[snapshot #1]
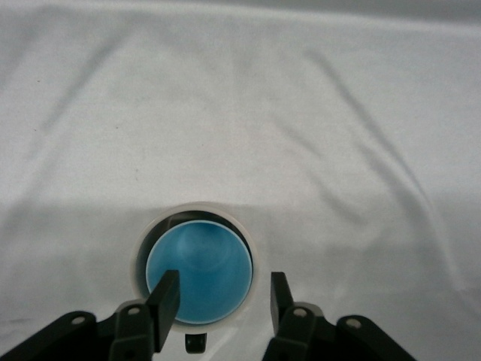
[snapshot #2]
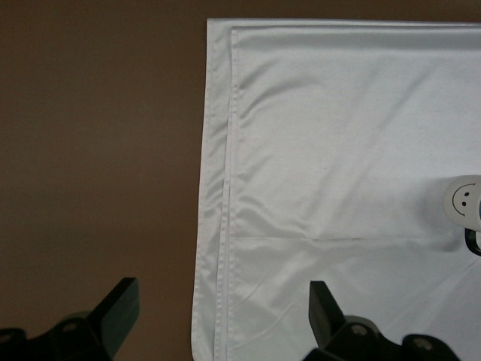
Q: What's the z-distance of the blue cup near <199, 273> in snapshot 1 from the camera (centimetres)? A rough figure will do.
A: About 24 cm.
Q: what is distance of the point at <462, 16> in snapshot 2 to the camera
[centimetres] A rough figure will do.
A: About 46 cm.
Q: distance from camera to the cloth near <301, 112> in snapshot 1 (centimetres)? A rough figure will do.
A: About 30 cm.
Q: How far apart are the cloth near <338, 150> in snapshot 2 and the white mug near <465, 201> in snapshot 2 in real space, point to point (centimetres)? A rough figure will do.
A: About 20 cm.
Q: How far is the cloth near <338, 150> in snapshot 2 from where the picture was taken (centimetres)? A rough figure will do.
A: About 49 cm.
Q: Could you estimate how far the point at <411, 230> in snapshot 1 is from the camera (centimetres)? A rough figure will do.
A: About 31 cm.
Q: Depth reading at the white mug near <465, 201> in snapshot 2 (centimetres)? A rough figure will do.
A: About 42 cm.
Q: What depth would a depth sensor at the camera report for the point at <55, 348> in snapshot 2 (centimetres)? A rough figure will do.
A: About 9 cm.
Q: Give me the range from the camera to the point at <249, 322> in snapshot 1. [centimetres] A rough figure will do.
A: About 30 cm.
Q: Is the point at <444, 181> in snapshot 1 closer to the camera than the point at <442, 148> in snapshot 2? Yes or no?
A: Yes.
